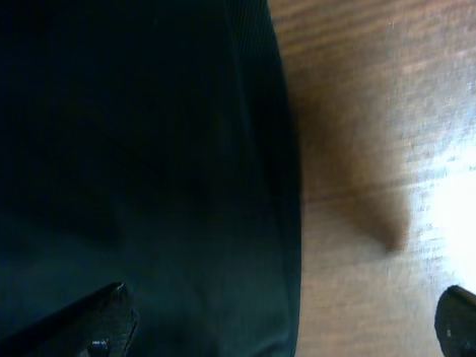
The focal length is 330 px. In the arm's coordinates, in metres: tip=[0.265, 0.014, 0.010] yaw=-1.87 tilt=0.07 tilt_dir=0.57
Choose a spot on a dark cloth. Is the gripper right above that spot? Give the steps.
Dark cloth: at (131, 168)
Going straight down, the gripper lands at: (288, 257)
Error right in the image ≈ -0.051 m
Error up in the image ≈ 0.031 m
Image right, in the arm's axes = (cos(yaw), sin(yaw)) = (cos(-1.87), sin(-1.87)) = (-0.295, -0.956)
Image up, in the arm's axes = (-sin(yaw), cos(yaw)) = (0.956, -0.295)
Move = error right * image right + error up * image up = -0.051 * (-0.295, -0.956) + 0.031 * (0.956, -0.295) = (0.045, 0.040) m
Target = tip + move = (0.265, 0.014) + (0.045, 0.040) = (0.310, 0.054) m
Distance to move = sqrt(0.045^2 + 0.040^2) = 0.060 m
Lined up (within 0.02 m)? 0.060 >= 0.02, so no
